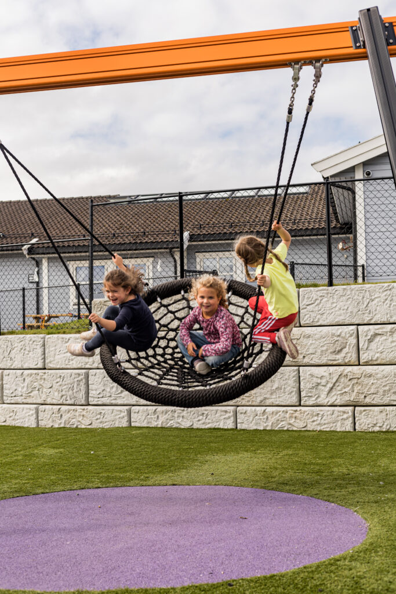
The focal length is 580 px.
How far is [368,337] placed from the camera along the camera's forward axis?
5.36m

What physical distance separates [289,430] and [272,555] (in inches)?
117

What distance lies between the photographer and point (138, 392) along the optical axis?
10.8ft

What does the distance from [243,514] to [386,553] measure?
38.2 inches

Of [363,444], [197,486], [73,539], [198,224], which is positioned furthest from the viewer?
[198,224]

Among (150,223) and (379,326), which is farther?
(150,223)

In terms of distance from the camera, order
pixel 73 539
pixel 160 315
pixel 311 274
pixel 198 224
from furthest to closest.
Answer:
pixel 198 224 > pixel 311 274 > pixel 160 315 > pixel 73 539

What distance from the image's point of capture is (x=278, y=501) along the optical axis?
358cm

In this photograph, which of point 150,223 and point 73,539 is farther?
point 150,223

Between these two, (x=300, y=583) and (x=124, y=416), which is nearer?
(x=300, y=583)

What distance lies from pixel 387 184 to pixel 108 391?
4006 millimetres

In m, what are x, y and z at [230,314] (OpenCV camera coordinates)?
(0.20, 0.11, 3.61)

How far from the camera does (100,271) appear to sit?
9953 millimetres

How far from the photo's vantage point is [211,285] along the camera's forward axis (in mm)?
3465

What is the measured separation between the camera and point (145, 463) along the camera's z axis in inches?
181

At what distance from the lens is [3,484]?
13.6ft

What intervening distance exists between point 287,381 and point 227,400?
2.47 meters

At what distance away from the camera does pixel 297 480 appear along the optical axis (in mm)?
4031

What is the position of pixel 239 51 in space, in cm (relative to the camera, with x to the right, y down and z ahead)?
(19, -114, 272)

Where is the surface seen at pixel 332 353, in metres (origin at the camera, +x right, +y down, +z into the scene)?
(1.25, 0.52, 5.43)

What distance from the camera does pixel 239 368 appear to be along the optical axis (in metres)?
3.33

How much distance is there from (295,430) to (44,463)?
2.33 m

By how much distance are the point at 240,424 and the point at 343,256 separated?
3176 mm
